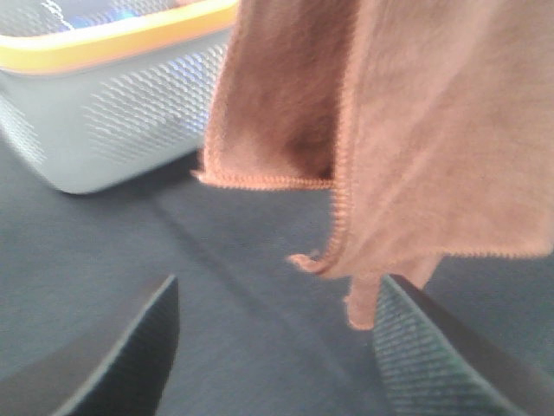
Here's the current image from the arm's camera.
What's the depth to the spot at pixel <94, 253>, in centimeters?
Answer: around 44.6 centimeters
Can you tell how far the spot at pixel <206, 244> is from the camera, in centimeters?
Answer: around 46.7 centimeters
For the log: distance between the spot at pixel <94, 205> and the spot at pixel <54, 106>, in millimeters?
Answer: around 133 millimeters
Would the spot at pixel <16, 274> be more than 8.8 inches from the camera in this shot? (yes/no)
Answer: yes
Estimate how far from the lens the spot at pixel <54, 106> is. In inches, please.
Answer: around 15.5 inches
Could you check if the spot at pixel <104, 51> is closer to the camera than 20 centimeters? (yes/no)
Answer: no
